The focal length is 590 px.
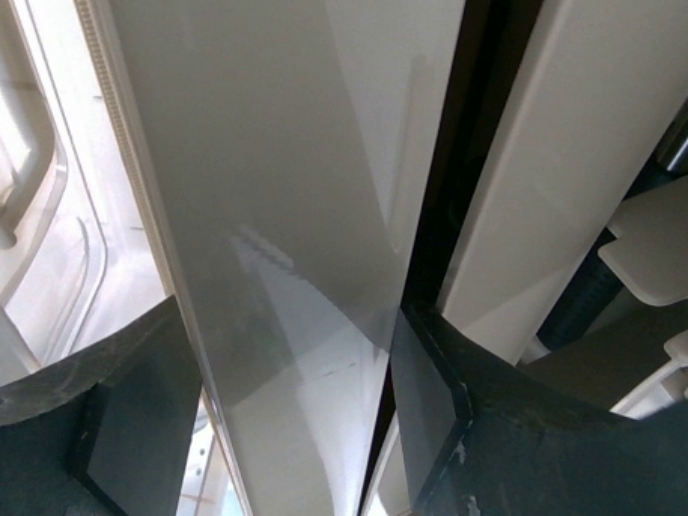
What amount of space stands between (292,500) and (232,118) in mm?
143

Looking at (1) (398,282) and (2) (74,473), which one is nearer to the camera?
(2) (74,473)

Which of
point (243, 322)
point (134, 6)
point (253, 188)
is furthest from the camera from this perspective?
point (243, 322)

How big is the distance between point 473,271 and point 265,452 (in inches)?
2.74

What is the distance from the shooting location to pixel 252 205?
0.297 ft

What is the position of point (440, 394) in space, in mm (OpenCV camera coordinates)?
(14, 20, 88)

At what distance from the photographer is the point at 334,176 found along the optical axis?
0.305ft

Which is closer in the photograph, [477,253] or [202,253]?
[202,253]

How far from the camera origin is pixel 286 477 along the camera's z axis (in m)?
0.171

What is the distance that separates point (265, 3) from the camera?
0.069 meters

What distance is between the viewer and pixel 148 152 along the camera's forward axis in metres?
0.077

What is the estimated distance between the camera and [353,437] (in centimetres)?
17.2

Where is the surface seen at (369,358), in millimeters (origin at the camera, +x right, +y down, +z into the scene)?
(6, 23, 141)

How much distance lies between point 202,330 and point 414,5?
6.4 centimetres

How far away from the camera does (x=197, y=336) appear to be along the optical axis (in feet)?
0.352

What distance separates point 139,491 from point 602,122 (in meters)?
0.106

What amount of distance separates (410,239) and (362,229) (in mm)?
12

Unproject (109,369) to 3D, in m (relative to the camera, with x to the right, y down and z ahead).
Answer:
(-0.036, 0.017, 0.090)

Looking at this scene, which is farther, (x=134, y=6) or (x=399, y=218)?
(x=399, y=218)

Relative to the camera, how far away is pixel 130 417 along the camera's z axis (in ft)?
0.303

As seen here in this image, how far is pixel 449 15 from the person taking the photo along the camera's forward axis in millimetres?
80

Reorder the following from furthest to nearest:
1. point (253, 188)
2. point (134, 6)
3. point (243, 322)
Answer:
point (243, 322), point (253, 188), point (134, 6)

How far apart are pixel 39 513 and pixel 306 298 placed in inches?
2.25
